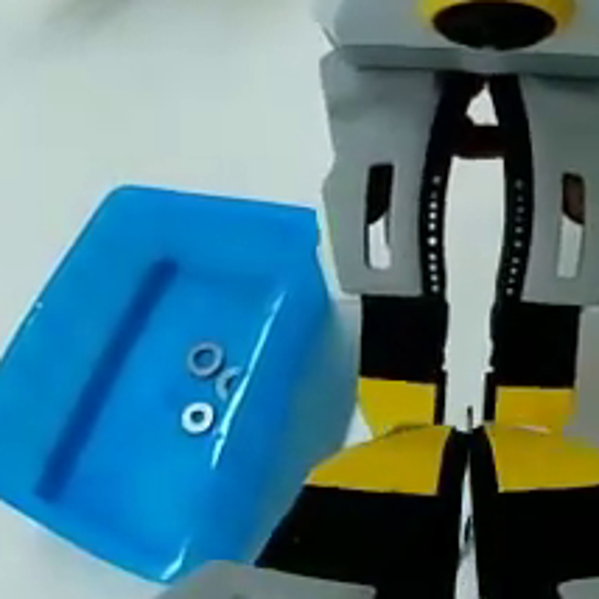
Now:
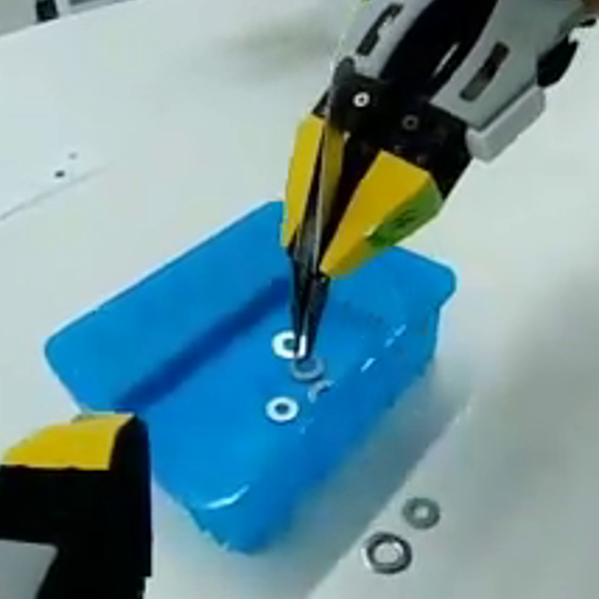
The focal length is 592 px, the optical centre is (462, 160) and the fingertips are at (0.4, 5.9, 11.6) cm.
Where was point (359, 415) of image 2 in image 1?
[276, 394]
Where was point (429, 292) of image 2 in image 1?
[300, 236]
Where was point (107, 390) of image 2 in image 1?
[24, 472]
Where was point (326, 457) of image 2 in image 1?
[255, 454]
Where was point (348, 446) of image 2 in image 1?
[275, 434]
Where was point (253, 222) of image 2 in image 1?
[102, 218]
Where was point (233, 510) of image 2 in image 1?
[182, 571]
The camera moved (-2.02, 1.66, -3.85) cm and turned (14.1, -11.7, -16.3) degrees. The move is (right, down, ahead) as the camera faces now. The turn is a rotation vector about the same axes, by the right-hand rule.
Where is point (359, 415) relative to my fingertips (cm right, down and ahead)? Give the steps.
In image 1: (276, 394)
Lens distortion: large, but it mostly cancels out here
With the camera's turn undone = (276, 394) rotated by (-14.1, 11.7, 16.3) degrees = (304, 510)
Parallax in y = 510 − 415 = 95 px
Pixels from centre = 510 − 160 = 350 px
Depth = (focal length × move down − pixels from centre × move ahead) ÷ parallax = (592 × 1.66 − 350 × (-3.85)) ÷ 95 = (982.72 − (-1347.5)) ÷ 95 = 2330.22 ÷ 95 = 24.5 cm
Right of the camera ≈ -4.6 cm
Down from the camera ≈ 11.4 cm
From the fingertips = (right, down, depth) − fingertips = (-4.6, 11.4, 24.5) − (0.4, 5.9, 11.6) = (-5.0, 5.5, 12.9) cm
Between the fingers? no
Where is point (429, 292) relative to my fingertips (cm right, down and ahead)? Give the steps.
In image 1: (300, 236)
Lens distortion: small
With the camera's turn undone = (300, 236) rotated by (-14.1, 11.7, 16.3) degrees = (383, 351)
Parallax in y = 351 − 292 = 59 px
Pixels from centre = 351 − 160 = 191 px
Depth = (focal length × move down − pixels from centre × move ahead) ÷ parallax = (592 × 1.66 − 191 × (-3.85)) ÷ 59 = (982.72 − (-735.35)) ÷ 59 = 1718.07 ÷ 59 = 29.1 cm
Right of the camera = (x − centre x) × depth ÷ focal length = (429 − 462) × 29.1 ÷ 592 = -1.6 cm
Down from the camera = (y − centre y) × depth ÷ focal length = (292 − 160) × 29.1 ÷ 592 = 6.5 cm
From the fingertips = (right, down, depth) − fingertips = (-1.6, 6.5, 29.1) − (0.4, 5.9, 11.6) = (-2.0, 0.6, 17.5) cm
Between the fingers? no
